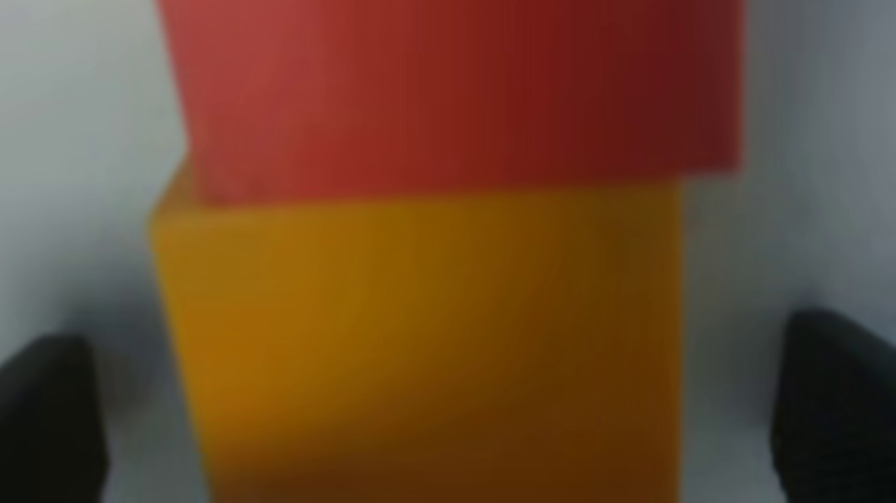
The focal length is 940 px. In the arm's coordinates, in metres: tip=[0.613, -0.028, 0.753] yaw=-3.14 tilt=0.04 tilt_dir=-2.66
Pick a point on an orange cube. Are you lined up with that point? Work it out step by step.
Orange cube: at (418, 347)
Spot straight below the gripper: (427, 375)
Gap right in the image ≈ -0.003 m
Gap up in the image ≈ 0.021 m
Image right, in the arm's axes = (cos(yaw), sin(yaw)) = (cos(-3.14), sin(-3.14)) = (-1.000, -0.002)
Image up, in the arm's axes = (-sin(yaw), cos(yaw)) = (0.002, -1.000)
Move = gap right × image right + gap up × image up = -0.003 × (-1.000, -0.002) + 0.021 × (0.002, -1.000) = (0.003, -0.021) m
Target = tip + move = (0.613, -0.028) + (0.003, -0.021) = (0.616, -0.049) m
Distance to move = √(0.003² + (-0.021)²) = 0.021 m
Lined up (within 0.02 m)? 0.021 ≥ 0.02, so no
